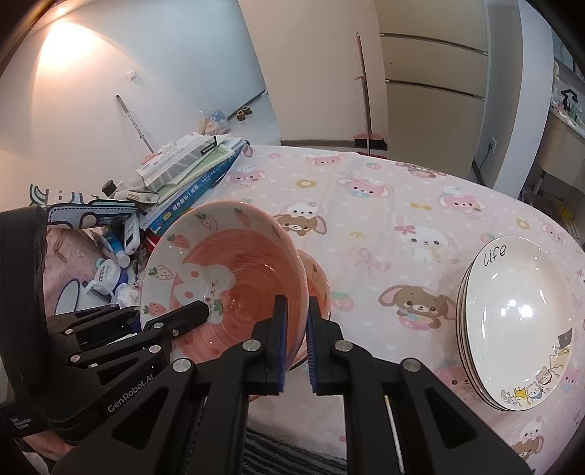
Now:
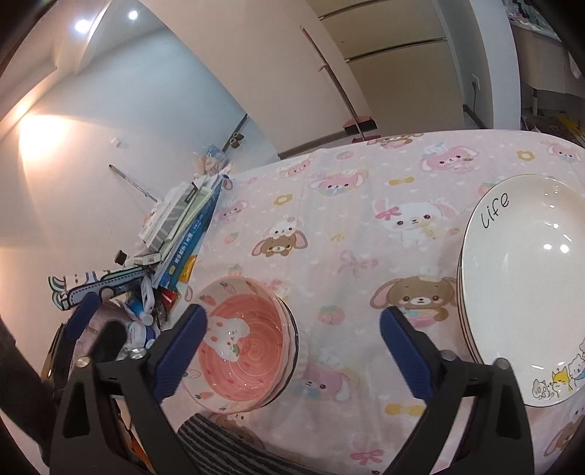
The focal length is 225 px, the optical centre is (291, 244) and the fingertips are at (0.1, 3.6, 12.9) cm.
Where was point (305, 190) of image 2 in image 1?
[332, 183]
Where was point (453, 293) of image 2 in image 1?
[447, 309]
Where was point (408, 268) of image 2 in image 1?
[414, 278]
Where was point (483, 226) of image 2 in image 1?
[484, 264]
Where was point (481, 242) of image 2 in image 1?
[480, 275]
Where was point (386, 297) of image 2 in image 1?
[393, 297]
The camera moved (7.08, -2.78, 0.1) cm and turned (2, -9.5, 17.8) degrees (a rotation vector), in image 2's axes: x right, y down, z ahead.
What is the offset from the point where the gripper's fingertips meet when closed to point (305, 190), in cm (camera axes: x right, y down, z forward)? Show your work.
In image 1: (332, 183)
Lens distortion: small
Corrected for the turn = (332, 183) rotated by (-2, 9.5, -17.8) degrees = (350, 173)
Shift in x = 350 - 305 = 45 px
Pixels from centre = 350 - 291 = 59 px
Depth = (focal length * move right - pixels from centre * move ahead) / shift = (225 * 7.08 - 59 * 0.1) / 45 = (1593 - 5.9) / 45 = 1587.1 / 45 = 35.3 cm
Right of the camera = (x - centre x) * depth / focal length = (305 - 291) * 35.3 / 225 = 2.2 cm
Down from the camera = (y - centre y) * depth / focal length = (190 - 244) * 35.3 / 225 = -8.5 cm
From the fingertips = (right, down, depth) - fingertips = (2.2, -8.5, 35.3) - (0.1, 3.6, 12.9) = (2.1, -12.1, 22.4) cm
Is that point where the fingertips would close? no
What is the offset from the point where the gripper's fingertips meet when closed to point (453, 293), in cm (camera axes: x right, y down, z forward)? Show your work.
In image 1: (447, 309)
Lens distortion: too large to triangulate
Estimated depth ≈ 16.6 cm
Right of the camera ≈ 15.0 cm
Down from the camera ≈ 4.6 cm
From the fingertips = (right, down, depth) - fingertips = (15.0, 4.6, 16.6) - (0.1, 3.6, 12.9) = (14.9, 1.0, 3.7) cm
Is that point where the fingertips would close? no
